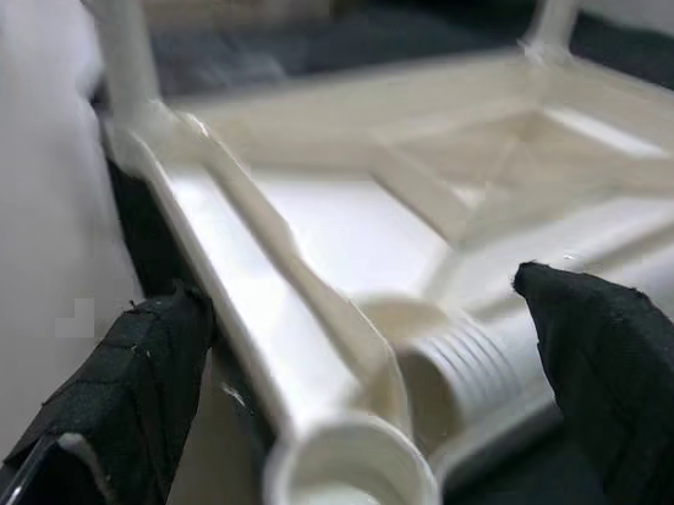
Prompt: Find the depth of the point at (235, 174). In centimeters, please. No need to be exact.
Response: The point at (235, 174) sits about 34 cm away.

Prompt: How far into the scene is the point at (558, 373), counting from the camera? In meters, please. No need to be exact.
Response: The camera is 0.09 m from the point at (558, 373).

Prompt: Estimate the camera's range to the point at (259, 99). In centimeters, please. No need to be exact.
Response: About 43 cm.

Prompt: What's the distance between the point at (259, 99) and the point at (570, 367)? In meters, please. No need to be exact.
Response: Roughly 0.39 m in a straight line.

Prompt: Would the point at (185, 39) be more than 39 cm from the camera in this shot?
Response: Yes

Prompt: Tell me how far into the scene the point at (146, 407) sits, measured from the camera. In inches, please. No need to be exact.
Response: Approximately 3 in.

